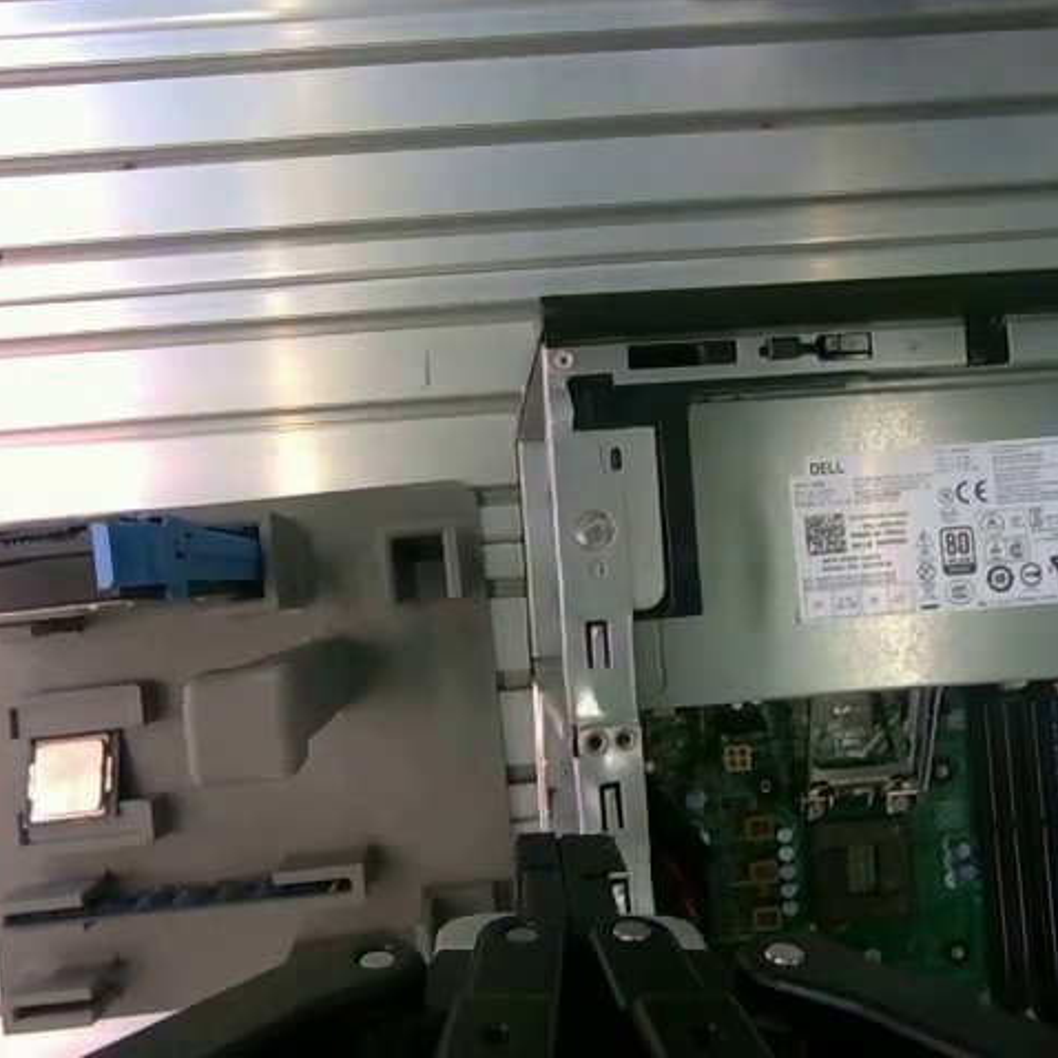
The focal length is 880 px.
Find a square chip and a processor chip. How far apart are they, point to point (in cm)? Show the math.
Square chip: pixel (859, 859), depth ~ 35.8 cm
Processor chip: pixel (74, 769), depth ~ 35.5 cm
Offset in the image plane ~ 32.3 cm
Depth offset = 35.8 - 35.5 = 0.3 cm
Straight-line distance = sqrt(offset in the image plane**2 + depth offset**2) = sqrt(32.3**2 + 0.3**2) = 32.3 cm
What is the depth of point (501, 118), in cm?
38.8
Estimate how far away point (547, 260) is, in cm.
38.6
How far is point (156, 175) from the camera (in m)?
0.38
